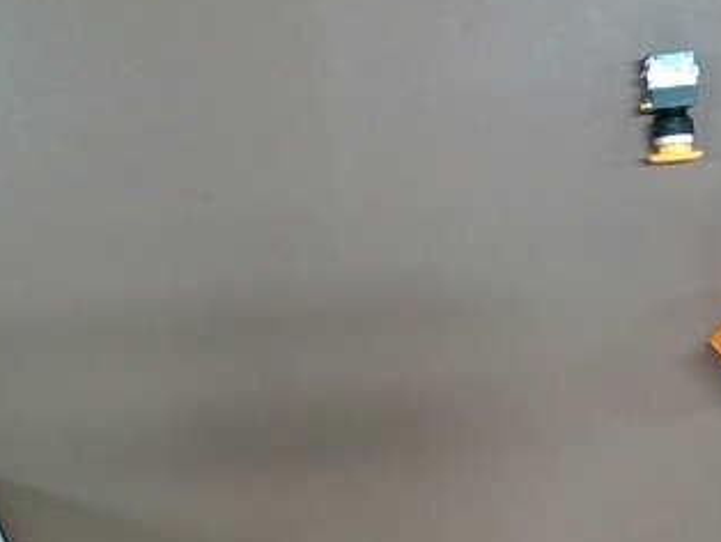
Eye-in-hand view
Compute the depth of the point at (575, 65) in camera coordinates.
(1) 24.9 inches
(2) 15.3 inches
(1)
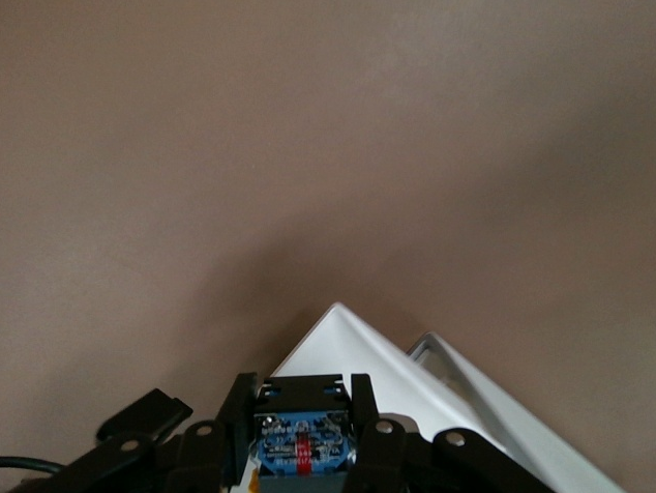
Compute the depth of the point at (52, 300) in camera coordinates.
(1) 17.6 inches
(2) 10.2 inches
(1)
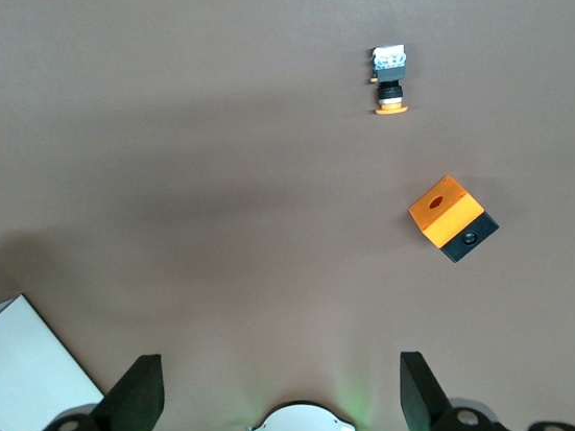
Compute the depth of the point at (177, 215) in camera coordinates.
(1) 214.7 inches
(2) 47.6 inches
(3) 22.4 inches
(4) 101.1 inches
(3)
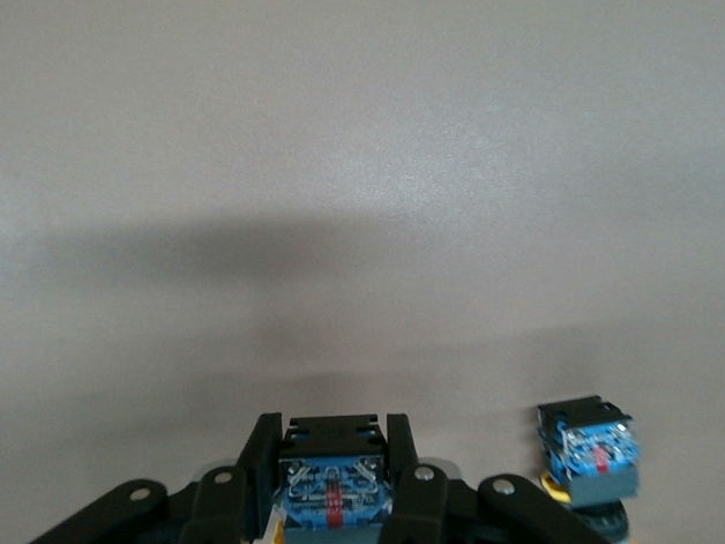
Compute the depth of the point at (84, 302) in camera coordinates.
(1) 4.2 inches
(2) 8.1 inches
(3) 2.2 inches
(2)
